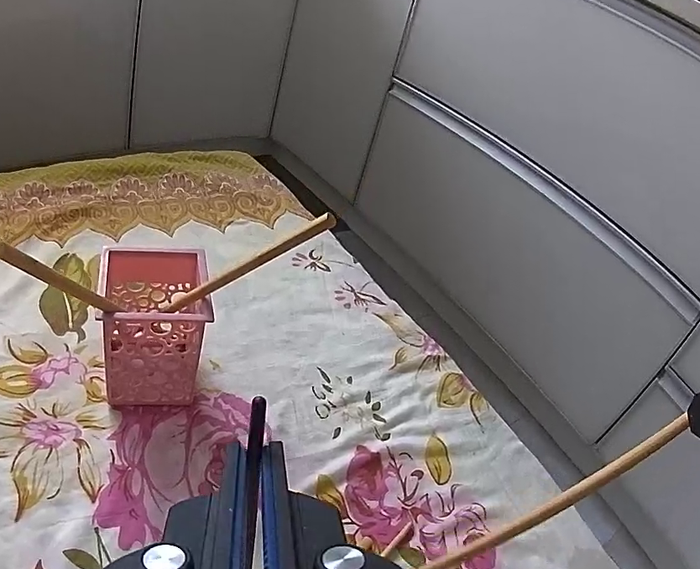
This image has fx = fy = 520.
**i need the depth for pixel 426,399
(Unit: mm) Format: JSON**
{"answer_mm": 457}

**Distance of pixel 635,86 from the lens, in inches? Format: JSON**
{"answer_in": 25.0}

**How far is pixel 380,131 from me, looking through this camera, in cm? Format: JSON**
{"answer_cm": 106.4}

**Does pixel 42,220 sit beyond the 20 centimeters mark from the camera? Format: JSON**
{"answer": true}

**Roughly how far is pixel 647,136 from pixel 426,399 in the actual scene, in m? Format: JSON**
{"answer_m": 0.520}

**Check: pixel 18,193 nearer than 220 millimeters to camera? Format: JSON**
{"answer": false}

